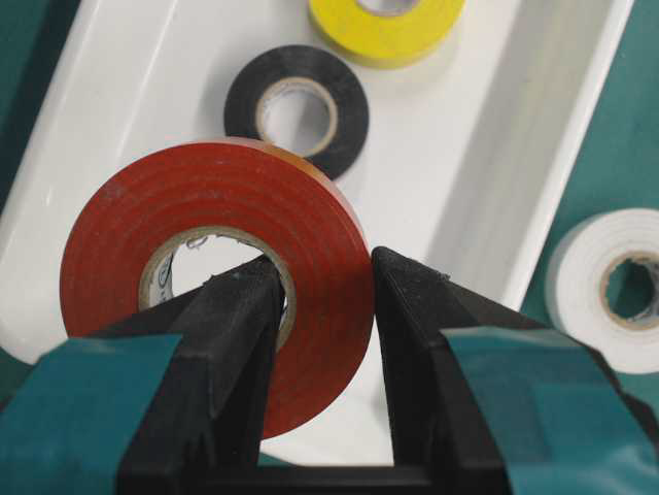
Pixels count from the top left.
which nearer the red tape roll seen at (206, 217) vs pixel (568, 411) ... Pixel (568, 411).
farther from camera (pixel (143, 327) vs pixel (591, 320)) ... Pixel (591, 320).
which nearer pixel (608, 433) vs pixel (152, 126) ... Pixel (608, 433).
